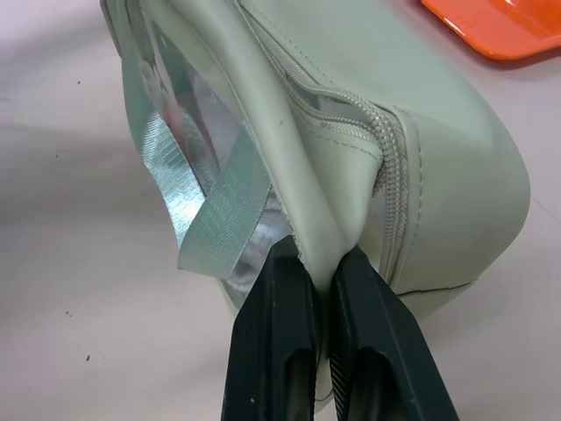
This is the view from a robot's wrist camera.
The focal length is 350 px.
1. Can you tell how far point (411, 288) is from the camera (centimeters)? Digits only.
10.9
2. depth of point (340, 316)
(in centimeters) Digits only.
6.6
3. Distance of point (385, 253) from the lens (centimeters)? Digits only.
9.2
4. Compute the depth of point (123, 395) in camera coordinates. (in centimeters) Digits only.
18.6
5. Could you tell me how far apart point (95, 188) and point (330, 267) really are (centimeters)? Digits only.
24.1
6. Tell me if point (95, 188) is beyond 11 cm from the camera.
yes
